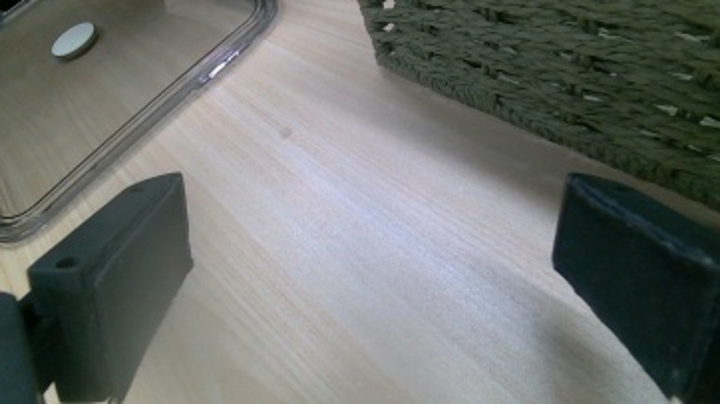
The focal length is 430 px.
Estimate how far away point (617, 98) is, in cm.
11.6
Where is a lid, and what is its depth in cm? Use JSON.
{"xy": [76, 70], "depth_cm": 29.9}
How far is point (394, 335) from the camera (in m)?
0.129
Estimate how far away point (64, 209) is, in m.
0.216
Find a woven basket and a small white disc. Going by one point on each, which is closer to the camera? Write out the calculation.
Woven basket: at (575, 28), depth ≈ 11.1 cm
Small white disc: at (76, 40), depth ≈ 31.5 cm
Comparison: 11.1 < 31.5
Closer: woven basket
